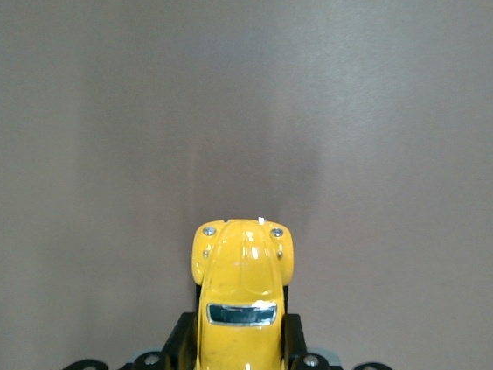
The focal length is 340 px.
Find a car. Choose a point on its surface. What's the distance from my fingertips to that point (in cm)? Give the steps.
Where the fingertips would meet: pixel (242, 332), depth ≈ 16.4 cm
Car: pixel (240, 312), depth ≈ 13.7 cm
Forward = object depth - fingertip depth = 13.7 - 16.4 = -2.7 cm
Right of the fingertips ≈ 0.1 cm
Down from the fingertips ≈ -1.8 cm
Straight-line distance = √(forward² + right² + down²) = √((-2.7)² + 0.1² + (-1.8)²) = 3.2 cm
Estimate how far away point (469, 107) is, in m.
0.193
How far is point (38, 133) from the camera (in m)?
0.193
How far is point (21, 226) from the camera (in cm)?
19.5
